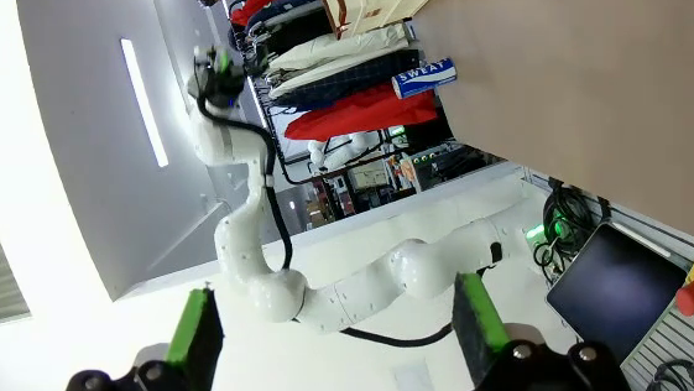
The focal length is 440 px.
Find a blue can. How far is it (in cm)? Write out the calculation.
Location: (438, 73)
Edge pixels: (394, 88), (455, 68)
Apparent size = √((455 - 394)² + (88 - 68)²) = 64 px
True size ≈ 13.9 cm
Depth = focal length · true size / apparent size = 440 · 13.9 / 64 = 95.6 cm
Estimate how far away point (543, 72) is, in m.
0.537
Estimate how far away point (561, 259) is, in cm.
88.3
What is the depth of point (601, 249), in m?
0.674
